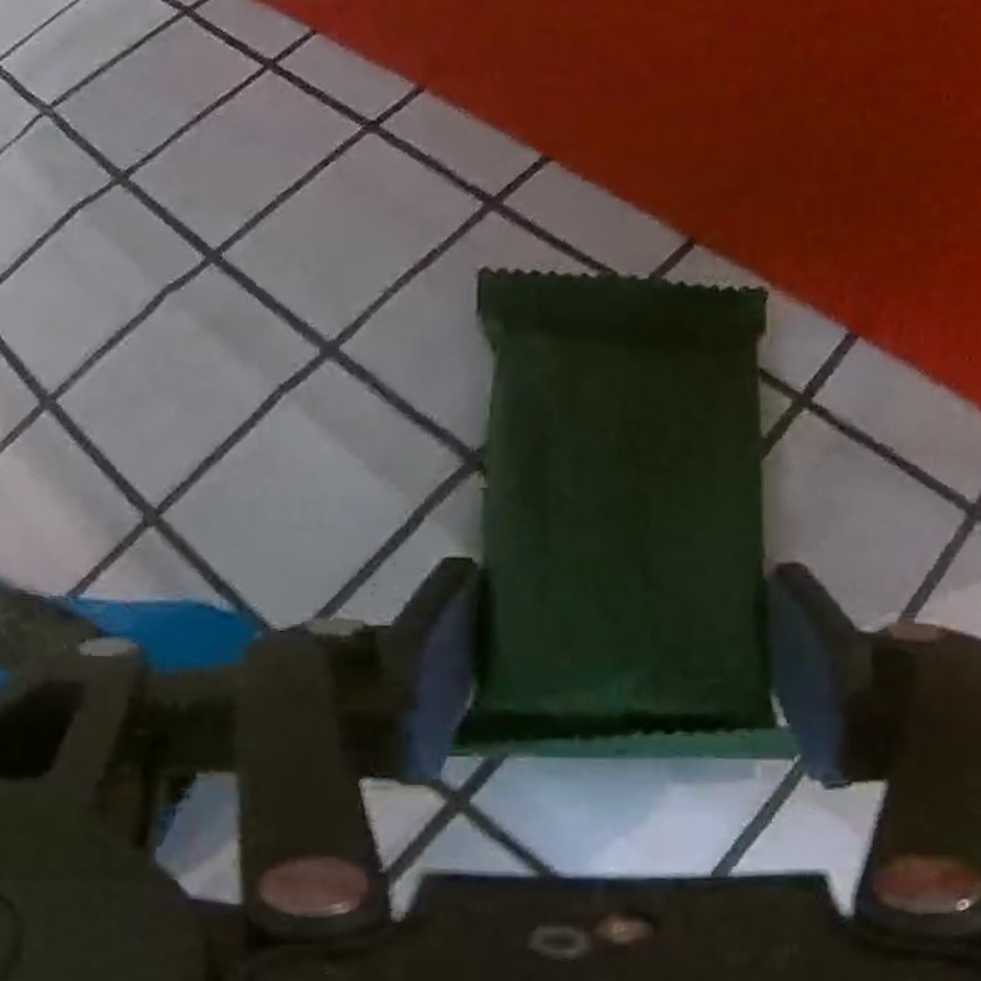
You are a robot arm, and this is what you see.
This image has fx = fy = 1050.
- Please compare the black grid and the dark green packet and say which is nearer to the camera.
- the dark green packet
- Confirm or deny: the dark green packet is wider than 60 mm. True or false?
- false
